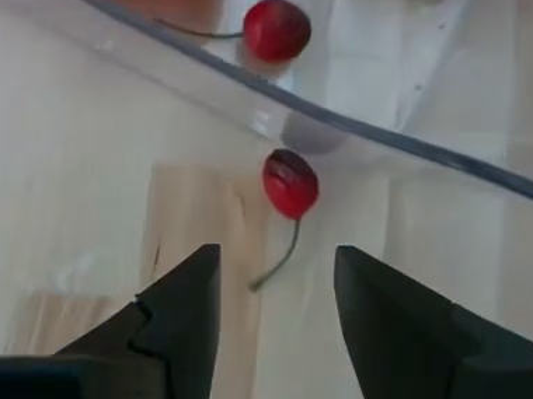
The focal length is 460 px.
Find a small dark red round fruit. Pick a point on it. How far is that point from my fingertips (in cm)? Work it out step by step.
Where the fingertips would meet: at (280, 264), depth ≈ 11.0 cm
Small dark red round fruit: at (277, 20), depth ≈ 16.2 cm
Ahead = object depth - fingertip depth = 16.2 - 11.0 = 5.2 cm
Right of the fingertips ≈ 0.4 cm
Down from the fingertips ≈ -7.8 cm
Total distance = sqrt(ahead^2 + right^2 + down^2) = sqrt(5.2^2 + 0.4^2 + (-7.8)^2) = 9.4 cm
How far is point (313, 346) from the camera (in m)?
0.165
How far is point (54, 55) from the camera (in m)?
0.159
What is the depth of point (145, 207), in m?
0.161
